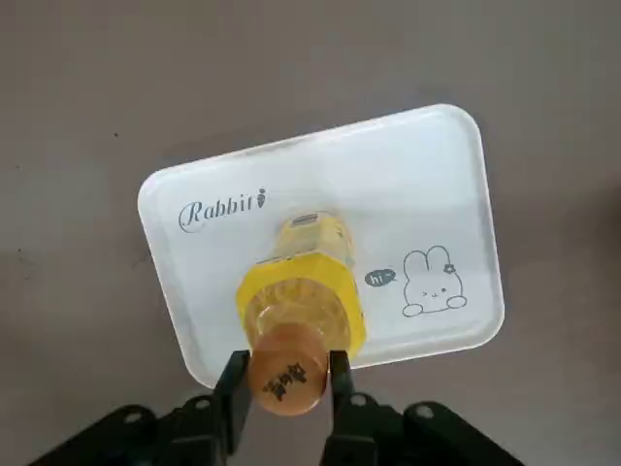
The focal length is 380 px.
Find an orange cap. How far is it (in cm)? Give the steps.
Pixel: (287, 371)
Opposite edges: (288, 323), (288, 415)
Size in pixels = 415 - 323 = 92 px
Physical size: about 3.2 cm
Distance from the camera = focal length * physical size / size in pixels = 380 * 3.2 / 92 = 13.2 cm
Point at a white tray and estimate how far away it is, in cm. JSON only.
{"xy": [402, 175], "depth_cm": 32.9}
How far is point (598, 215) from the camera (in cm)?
32.6
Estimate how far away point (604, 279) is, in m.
0.337
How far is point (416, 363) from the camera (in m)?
0.364
